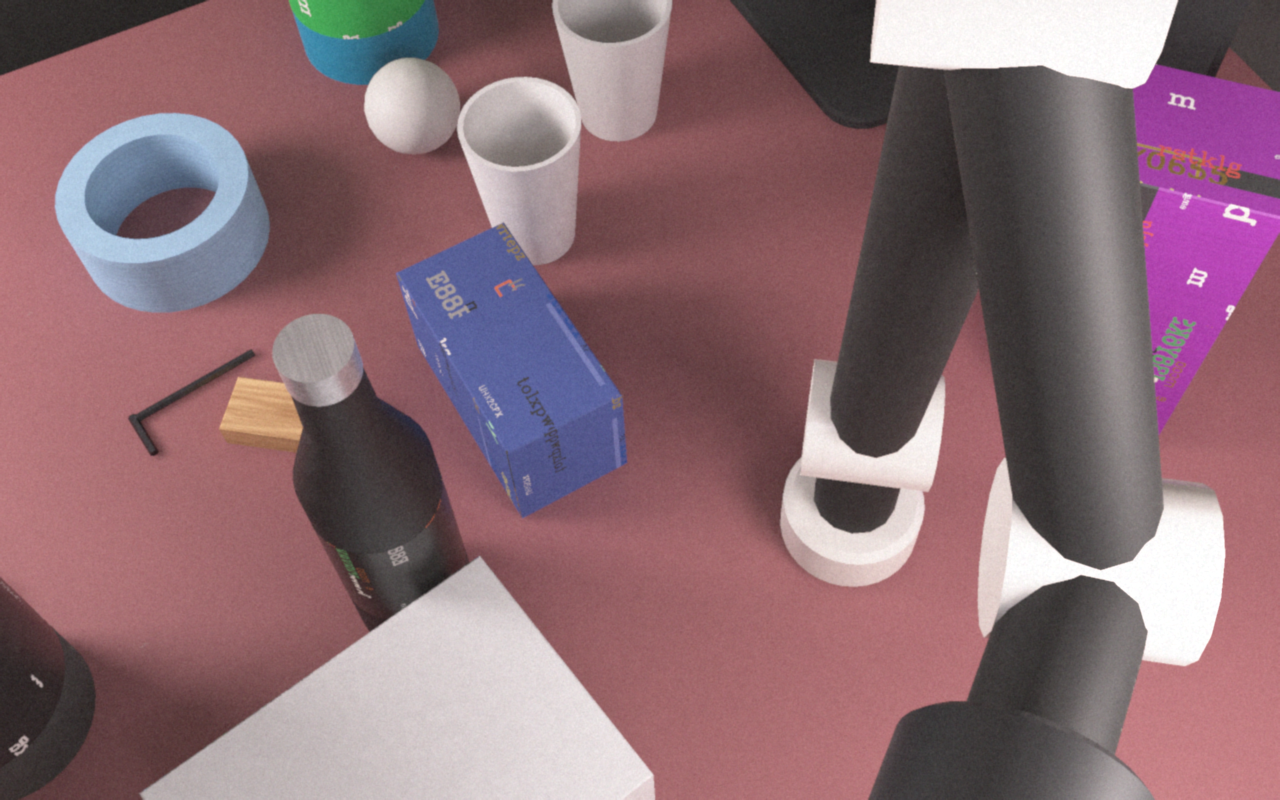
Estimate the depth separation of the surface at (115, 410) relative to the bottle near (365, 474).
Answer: 21.3cm
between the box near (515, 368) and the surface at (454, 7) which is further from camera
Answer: The surface at (454, 7)
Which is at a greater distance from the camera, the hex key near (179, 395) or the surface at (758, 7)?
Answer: The surface at (758, 7)
